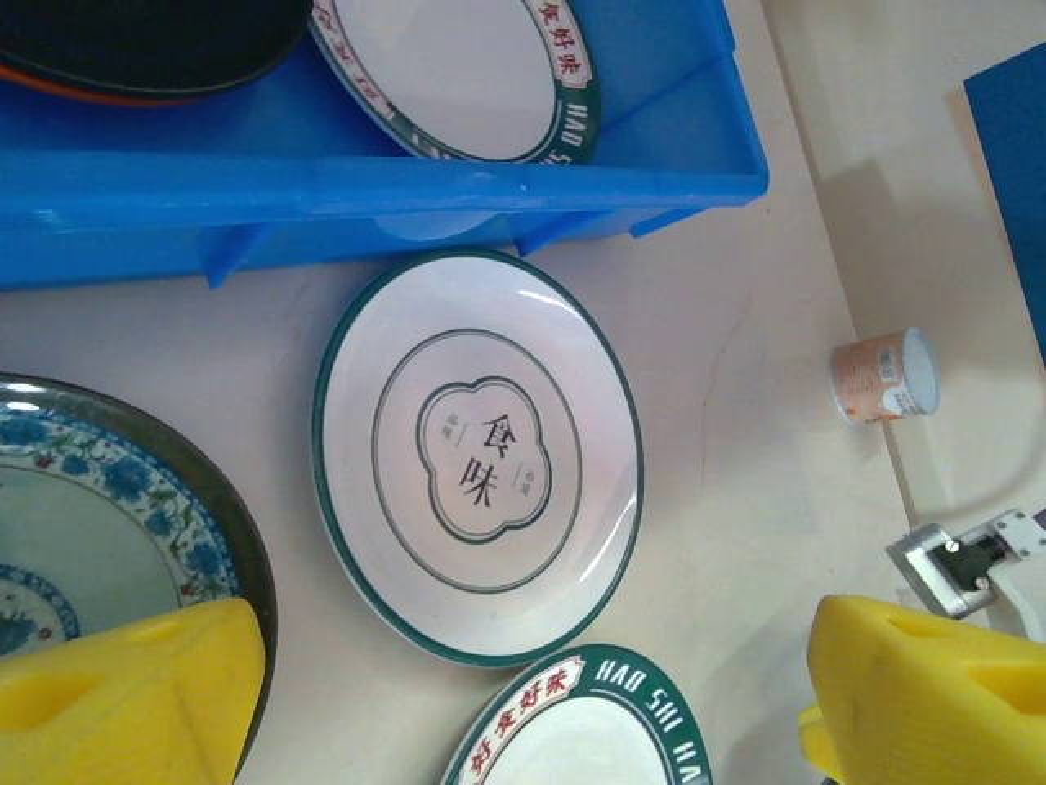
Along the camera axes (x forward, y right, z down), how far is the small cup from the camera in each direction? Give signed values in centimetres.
(52.7, 29.8, -1.2)

